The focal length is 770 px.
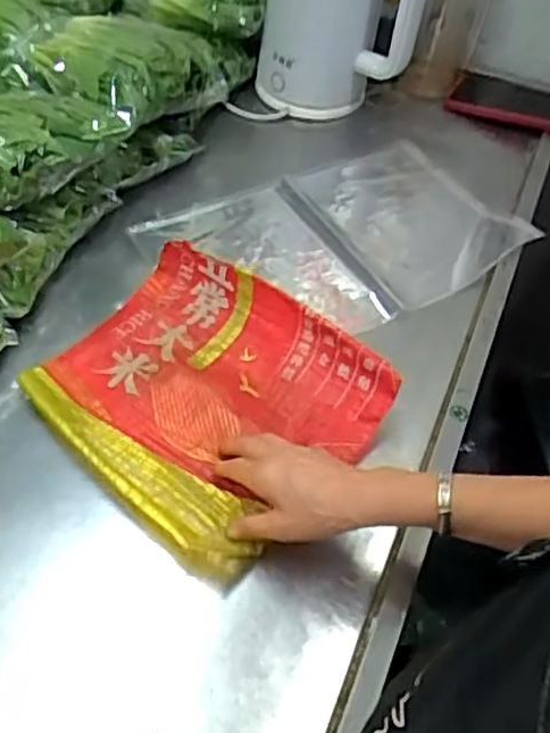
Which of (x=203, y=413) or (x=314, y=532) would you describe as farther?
(x=203, y=413)

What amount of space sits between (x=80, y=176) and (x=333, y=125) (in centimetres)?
38.2

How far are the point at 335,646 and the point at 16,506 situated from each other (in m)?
0.286

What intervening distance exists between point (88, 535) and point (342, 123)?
2.140ft

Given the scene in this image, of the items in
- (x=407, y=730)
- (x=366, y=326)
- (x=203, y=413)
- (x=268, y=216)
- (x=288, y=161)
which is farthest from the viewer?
(x=288, y=161)

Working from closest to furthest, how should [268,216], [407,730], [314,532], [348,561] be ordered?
[407,730] < [314,532] < [348,561] < [268,216]

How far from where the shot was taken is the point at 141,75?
81.7 cm

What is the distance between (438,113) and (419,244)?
24.8 centimetres

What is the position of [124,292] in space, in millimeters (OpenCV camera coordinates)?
(-172, -84, 877)

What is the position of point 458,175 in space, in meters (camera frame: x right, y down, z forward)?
(0.221, -0.231, 0.971)

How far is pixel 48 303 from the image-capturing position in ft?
2.633

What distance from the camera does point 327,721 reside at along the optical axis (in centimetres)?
54.2

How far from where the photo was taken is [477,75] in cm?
106.7

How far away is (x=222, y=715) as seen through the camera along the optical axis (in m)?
0.534

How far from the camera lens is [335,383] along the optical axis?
72.5cm

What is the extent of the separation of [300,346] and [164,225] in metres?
0.241

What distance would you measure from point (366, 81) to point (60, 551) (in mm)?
689

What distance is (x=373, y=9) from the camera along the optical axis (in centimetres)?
95.3

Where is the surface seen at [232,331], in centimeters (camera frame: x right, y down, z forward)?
(-4.3, -3.4, 76.7)

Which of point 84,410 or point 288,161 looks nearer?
point 84,410

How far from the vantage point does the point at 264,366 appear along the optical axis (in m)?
0.749

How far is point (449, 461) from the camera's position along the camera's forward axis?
2.228 feet

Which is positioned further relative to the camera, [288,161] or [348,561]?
[288,161]
